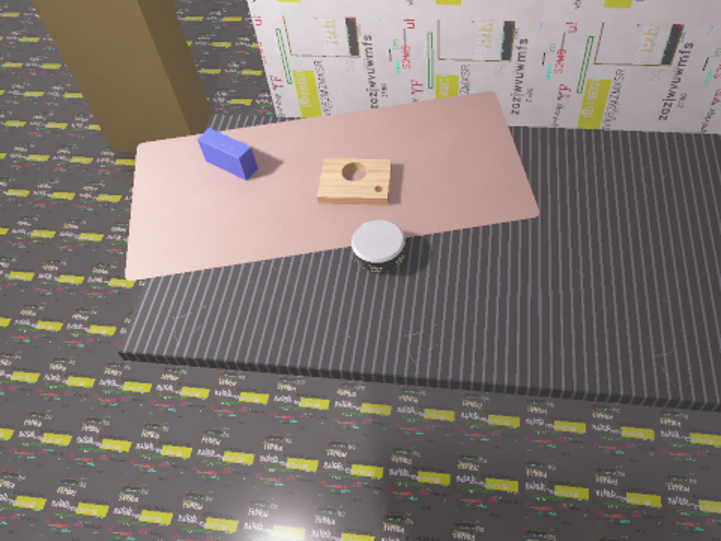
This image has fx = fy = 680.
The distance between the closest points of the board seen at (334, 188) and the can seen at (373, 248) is 57 mm.
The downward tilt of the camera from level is 54 degrees.
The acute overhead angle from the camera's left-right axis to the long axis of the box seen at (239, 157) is 34 degrees.
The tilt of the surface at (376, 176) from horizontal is 0 degrees.
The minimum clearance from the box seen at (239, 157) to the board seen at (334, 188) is 121 mm.
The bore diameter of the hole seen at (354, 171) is 45 mm.
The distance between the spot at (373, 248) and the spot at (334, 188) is 162 mm.
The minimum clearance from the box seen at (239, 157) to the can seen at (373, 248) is 249 mm.
